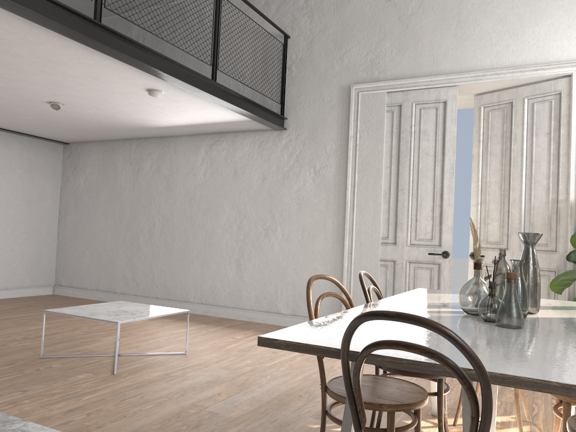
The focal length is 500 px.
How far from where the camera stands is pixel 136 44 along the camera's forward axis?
4014mm

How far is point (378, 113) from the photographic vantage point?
5765mm

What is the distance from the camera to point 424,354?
3.94ft

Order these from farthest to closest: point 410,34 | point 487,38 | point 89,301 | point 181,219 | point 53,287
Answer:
point 53,287 > point 89,301 > point 181,219 > point 410,34 > point 487,38

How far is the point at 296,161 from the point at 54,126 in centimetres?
341

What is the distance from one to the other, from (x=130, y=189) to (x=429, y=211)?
4.41 meters

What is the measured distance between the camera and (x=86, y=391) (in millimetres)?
3332

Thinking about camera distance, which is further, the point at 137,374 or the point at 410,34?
the point at 410,34

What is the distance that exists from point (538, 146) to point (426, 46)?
63.6 inches

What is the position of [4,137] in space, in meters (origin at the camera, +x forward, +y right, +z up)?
(7.32, -4.16, 1.21)

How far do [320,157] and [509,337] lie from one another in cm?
453

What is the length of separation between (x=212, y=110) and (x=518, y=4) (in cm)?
338

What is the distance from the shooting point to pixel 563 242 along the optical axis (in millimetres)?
4857

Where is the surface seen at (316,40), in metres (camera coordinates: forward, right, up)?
(6.19, 0.35, 2.23)

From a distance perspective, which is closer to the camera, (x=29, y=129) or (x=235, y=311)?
(x=235, y=311)

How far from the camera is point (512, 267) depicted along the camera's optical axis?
7.29 ft

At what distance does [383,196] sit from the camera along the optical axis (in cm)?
572

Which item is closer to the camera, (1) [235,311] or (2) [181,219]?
(1) [235,311]

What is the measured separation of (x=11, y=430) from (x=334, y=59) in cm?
614

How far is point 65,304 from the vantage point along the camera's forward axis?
23.3 feet

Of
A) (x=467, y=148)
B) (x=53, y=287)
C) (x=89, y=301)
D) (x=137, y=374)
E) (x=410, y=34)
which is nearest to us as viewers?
(x=137, y=374)

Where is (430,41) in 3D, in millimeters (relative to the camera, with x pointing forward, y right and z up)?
(5535, 1582, 1986)

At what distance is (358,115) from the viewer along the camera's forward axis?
586 cm
